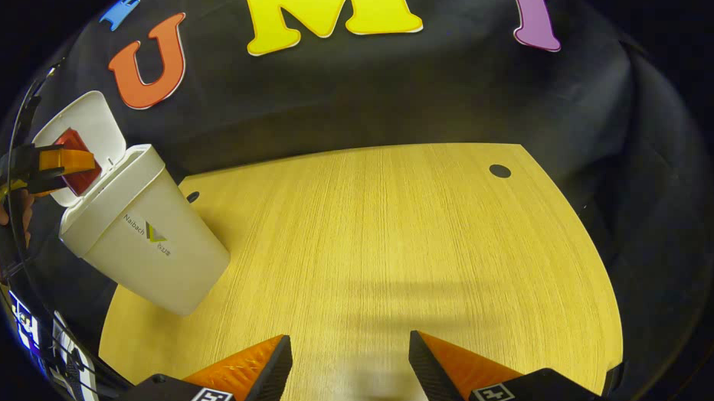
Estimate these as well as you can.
As for the spot at (x=237, y=324) and the spot at (x=295, y=180), the farther away is the spot at (x=295, y=180).
As the crow flies, the spot at (x=237, y=324) to the spot at (x=145, y=241) is 0.21 m.
Of the spot at (x=383, y=381) and the spot at (x=379, y=249), the shallower in depth is the spot at (x=383, y=381).
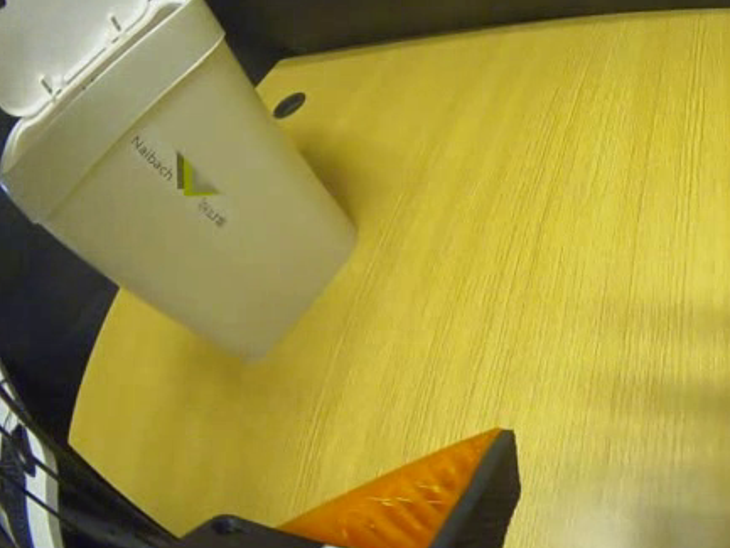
As for the spot at (x=550, y=186) and the spot at (x=634, y=516), the farther away is the spot at (x=550, y=186).
As the crow flies, the spot at (x=550, y=186) to the spot at (x=654, y=112) is 0.13 m.
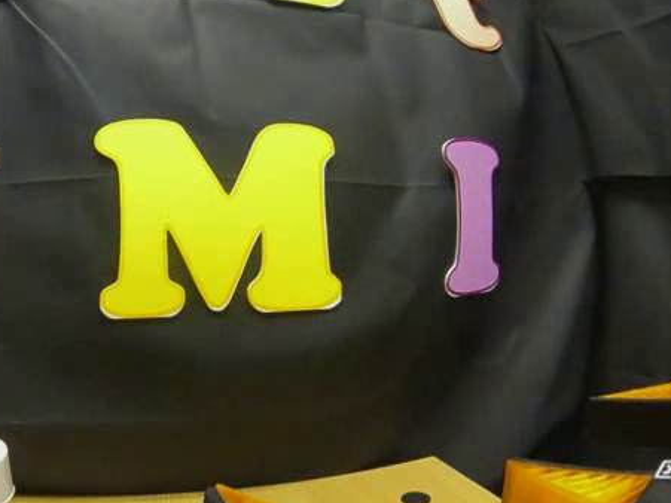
As the crow flies, the spot at (x=212, y=249) to the spot at (x=322, y=159) is 0.22 m.
